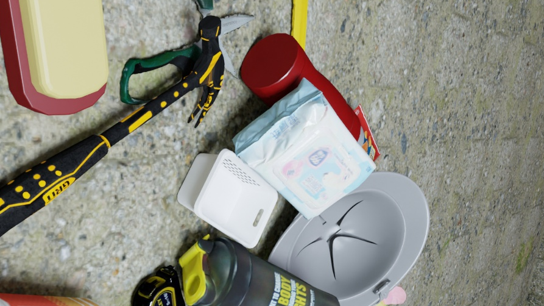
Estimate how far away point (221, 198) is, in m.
0.634
